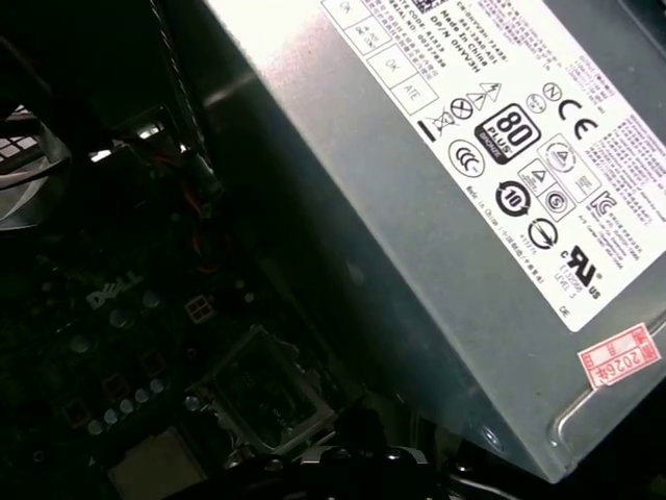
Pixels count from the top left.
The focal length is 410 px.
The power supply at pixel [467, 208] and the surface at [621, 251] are 0.031m apart.
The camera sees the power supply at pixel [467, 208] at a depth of 0.073m.
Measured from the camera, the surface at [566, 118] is 0.080m away.
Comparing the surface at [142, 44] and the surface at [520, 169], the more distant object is the surface at [142, 44].
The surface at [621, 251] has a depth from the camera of 0.076m.
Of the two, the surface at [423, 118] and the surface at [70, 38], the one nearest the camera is the surface at [423, 118].
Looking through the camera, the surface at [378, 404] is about 0.210m away.
